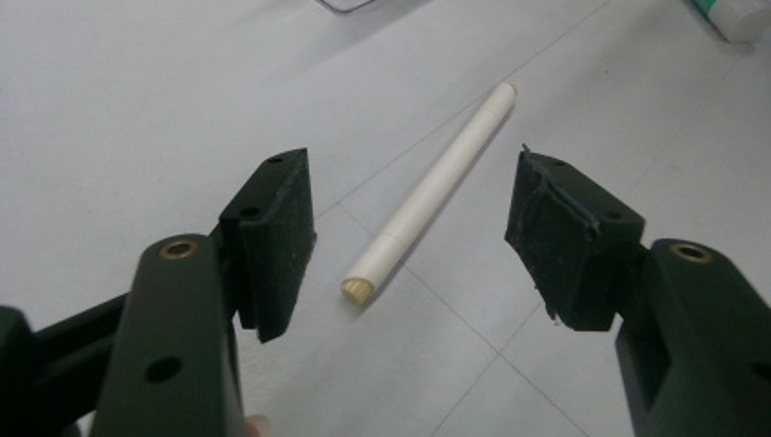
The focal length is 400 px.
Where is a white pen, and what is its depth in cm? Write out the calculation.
Pixel: (435, 186)
Opposite edges: (419, 184), (442, 201)
Size in pixels = sqrt((442 - 419)^2 + (201 - 184)^2) = 29 px
Actual size: about 1.3 cm
Distance = focal length * actual size / size in pixels = 400 * 1.3 / 29 = 17.9 cm
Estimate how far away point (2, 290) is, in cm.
14.9
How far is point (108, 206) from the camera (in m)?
0.171
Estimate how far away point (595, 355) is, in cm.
15.1
